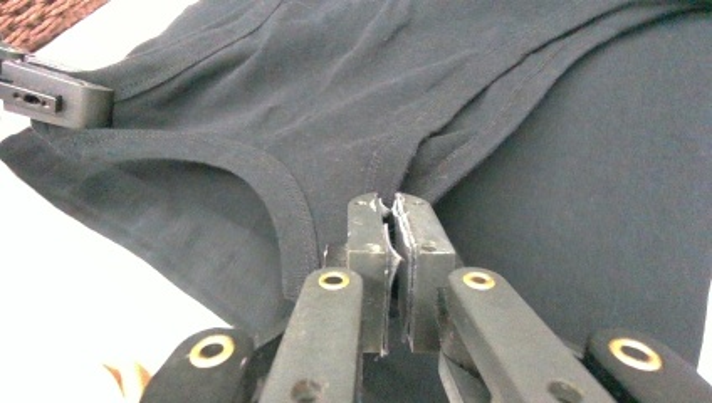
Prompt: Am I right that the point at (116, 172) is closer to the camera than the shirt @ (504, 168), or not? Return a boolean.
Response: False

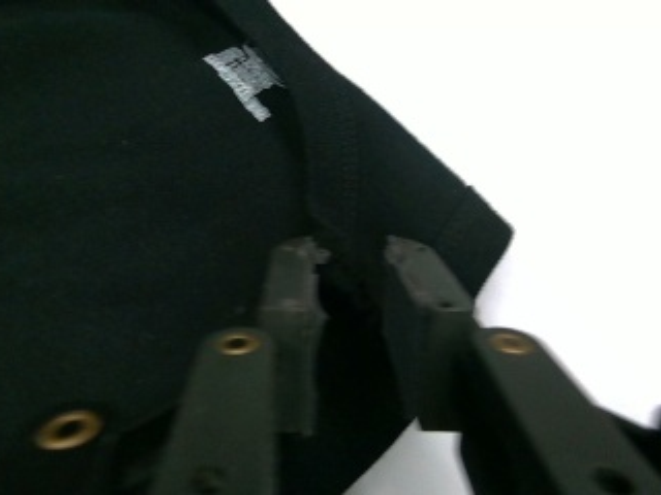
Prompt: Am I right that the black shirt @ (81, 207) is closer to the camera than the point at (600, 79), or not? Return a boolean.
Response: True

